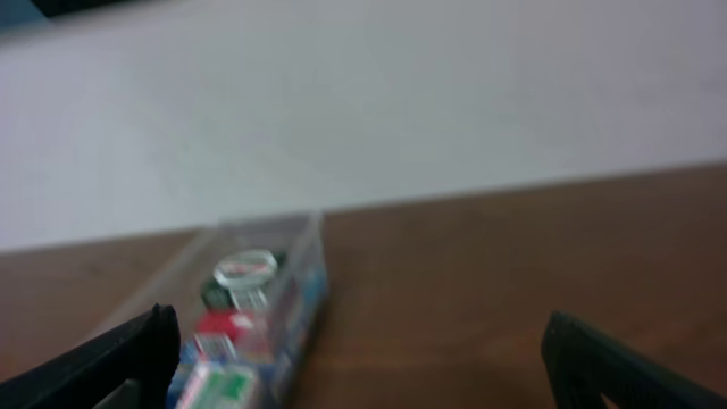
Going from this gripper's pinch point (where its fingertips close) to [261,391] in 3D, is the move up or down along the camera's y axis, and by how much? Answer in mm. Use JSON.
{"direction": "down", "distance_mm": 103}

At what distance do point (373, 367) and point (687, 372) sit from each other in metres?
0.24

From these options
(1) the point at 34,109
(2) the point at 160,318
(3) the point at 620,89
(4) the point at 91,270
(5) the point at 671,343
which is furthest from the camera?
(1) the point at 34,109

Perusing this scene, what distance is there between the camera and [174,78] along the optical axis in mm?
590

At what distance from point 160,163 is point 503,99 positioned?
0.59 meters

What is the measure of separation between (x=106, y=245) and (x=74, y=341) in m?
0.31

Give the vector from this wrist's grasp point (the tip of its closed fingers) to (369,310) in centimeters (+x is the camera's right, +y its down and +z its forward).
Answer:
(1.0, 8.1, 30.2)

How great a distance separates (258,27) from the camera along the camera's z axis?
54.3 cm

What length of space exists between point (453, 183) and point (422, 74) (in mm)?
181

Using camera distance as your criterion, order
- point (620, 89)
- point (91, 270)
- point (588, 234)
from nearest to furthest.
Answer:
point (588, 234), point (620, 89), point (91, 270)

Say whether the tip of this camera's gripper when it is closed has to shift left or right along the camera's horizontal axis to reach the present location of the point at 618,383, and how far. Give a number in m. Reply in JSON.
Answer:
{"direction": "right", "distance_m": 0.049}

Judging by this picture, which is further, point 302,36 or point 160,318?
point 302,36

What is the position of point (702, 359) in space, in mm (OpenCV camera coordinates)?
(261, 119, 279)

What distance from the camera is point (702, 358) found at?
280 mm

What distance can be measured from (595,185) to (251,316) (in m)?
0.53

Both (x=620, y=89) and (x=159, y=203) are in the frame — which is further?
(x=159, y=203)

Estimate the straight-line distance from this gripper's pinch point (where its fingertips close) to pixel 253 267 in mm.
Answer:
263

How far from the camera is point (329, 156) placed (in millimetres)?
610

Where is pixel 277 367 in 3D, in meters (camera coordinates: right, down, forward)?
(-0.067, 0.135, 0.300)

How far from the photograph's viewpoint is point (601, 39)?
0.50 metres

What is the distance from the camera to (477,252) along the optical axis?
0.46 meters

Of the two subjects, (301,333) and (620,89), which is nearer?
(301,333)

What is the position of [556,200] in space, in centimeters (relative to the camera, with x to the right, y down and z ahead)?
(28.9, -0.4, 54.1)

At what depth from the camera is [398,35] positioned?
525 millimetres

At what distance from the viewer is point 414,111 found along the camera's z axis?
0.56m

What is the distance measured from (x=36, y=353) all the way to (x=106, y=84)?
16.48 inches

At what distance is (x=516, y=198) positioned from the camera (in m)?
0.57
